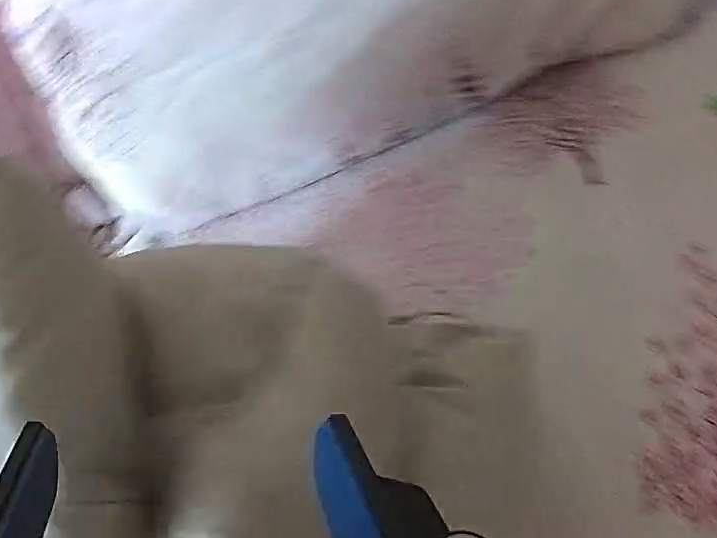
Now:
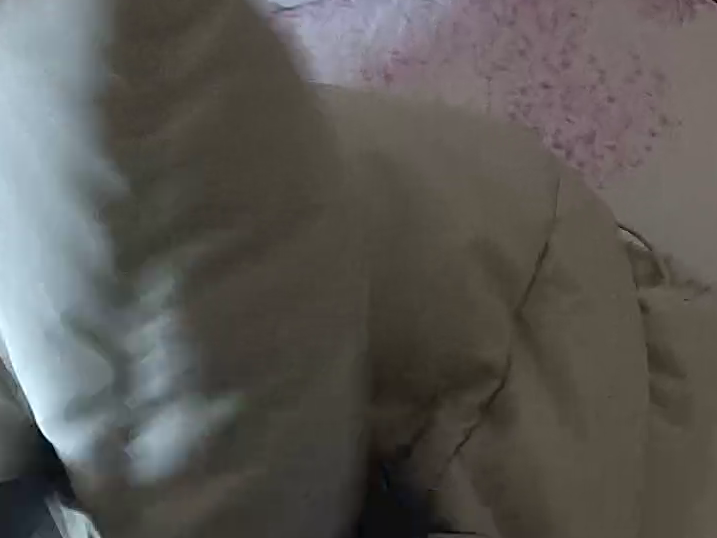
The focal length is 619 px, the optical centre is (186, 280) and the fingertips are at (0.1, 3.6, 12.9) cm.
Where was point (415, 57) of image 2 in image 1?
[325, 242]
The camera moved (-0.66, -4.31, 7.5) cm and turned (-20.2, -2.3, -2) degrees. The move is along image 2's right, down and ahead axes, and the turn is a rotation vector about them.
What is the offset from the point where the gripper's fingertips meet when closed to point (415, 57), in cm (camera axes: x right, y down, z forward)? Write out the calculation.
Match in image 1: (325, 242)
Lens distortion: too large to triangulate
Depth ≈ 29.8 cm
Right of the camera ≈ 12.2 cm
Down from the camera ≈ -11.9 cm
Offset = (right, down, depth) - fingertips = (12.2, -11.9, 29.8) - (0.1, 3.6, 12.9) = (12.1, -15.5, 16.9) cm
Between the fingers? no
